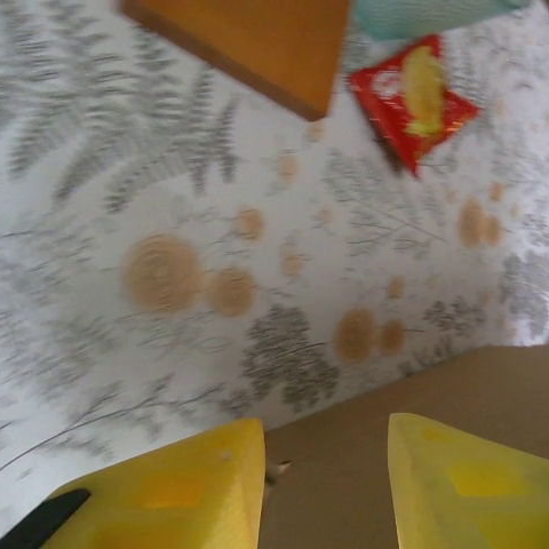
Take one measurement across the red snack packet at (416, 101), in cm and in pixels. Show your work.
Actual size ≈ 7.2 cm
Edges: (392, 57), (438, 142)
Size in pixels = √((438 - 392)² + (142 - 57)²) = 97 px
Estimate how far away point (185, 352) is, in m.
0.235
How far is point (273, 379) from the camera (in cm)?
27.4
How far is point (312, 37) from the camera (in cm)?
25.2
